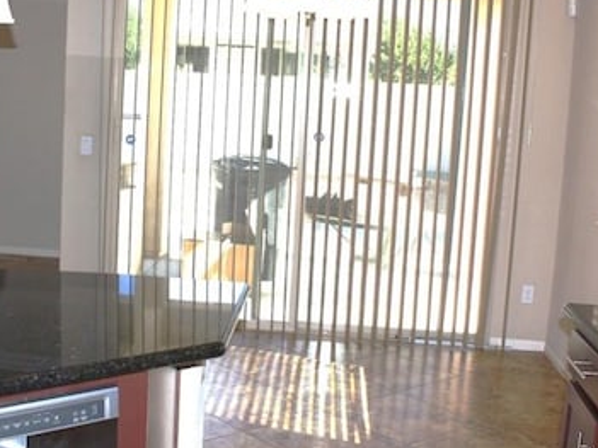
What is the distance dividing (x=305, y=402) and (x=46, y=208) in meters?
3.95

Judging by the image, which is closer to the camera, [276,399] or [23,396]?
[23,396]

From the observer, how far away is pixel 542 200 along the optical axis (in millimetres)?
5382

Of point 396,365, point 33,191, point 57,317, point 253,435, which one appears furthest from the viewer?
point 33,191

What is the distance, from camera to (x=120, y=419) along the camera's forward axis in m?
1.92

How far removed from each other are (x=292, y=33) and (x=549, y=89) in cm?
154

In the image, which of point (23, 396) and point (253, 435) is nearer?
point (23, 396)

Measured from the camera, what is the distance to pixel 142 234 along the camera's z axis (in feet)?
18.2

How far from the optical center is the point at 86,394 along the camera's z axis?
1.84 meters

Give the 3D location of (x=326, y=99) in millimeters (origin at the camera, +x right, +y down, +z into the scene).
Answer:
(161, -748, 5359)

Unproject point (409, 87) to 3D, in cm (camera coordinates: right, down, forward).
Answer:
(65, -81, 530)

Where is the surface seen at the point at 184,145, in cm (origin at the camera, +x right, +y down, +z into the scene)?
(-70, -48, 542)

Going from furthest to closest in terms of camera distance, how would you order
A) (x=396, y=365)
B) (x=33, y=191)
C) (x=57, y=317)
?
1. (x=33, y=191)
2. (x=396, y=365)
3. (x=57, y=317)

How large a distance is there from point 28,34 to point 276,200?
3.13 metres

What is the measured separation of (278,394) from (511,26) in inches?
99.9

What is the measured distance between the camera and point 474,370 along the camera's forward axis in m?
5.01

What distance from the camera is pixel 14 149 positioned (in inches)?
292

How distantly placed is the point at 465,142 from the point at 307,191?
0.98m

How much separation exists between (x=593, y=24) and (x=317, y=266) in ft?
6.79

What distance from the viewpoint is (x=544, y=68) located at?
5270 mm

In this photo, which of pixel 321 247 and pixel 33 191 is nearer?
pixel 321 247

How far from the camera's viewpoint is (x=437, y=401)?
14.6 ft

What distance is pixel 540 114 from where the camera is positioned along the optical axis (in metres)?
5.31
